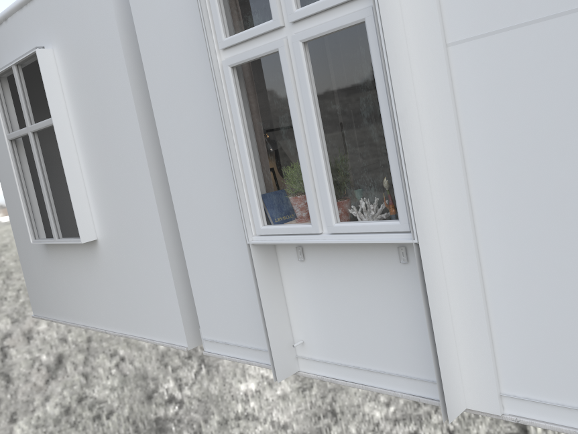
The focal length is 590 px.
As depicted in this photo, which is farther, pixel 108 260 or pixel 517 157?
pixel 108 260

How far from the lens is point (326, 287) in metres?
3.09

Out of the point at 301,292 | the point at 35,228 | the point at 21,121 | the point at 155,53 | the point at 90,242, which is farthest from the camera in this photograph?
the point at 21,121

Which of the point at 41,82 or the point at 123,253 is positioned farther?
the point at 41,82

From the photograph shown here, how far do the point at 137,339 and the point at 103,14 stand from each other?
241 cm

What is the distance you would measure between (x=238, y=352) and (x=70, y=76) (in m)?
2.46

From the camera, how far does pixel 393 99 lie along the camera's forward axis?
233 cm

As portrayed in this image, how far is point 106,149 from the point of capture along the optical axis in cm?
440

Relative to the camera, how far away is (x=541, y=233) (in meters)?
2.20

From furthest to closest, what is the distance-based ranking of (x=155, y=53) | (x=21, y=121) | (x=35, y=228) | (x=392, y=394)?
(x=21, y=121), (x=35, y=228), (x=155, y=53), (x=392, y=394)

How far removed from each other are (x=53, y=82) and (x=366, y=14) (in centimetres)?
311

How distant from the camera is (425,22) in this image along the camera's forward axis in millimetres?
2310

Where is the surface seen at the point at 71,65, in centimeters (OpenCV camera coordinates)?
(-163, -113, 449)

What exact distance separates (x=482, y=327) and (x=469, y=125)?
83 cm

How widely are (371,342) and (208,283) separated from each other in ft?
4.29

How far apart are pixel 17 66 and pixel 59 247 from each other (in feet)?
5.20

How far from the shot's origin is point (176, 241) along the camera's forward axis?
4.18 metres

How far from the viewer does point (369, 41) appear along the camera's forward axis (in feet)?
7.84

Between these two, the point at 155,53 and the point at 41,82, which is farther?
the point at 41,82

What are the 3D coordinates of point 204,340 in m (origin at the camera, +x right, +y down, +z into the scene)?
(-0.56, 0.83, 4.04)

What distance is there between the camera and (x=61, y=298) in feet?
18.5

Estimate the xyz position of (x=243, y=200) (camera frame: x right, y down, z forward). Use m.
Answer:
(-0.24, -0.09, 3.16)

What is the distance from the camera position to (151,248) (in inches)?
168
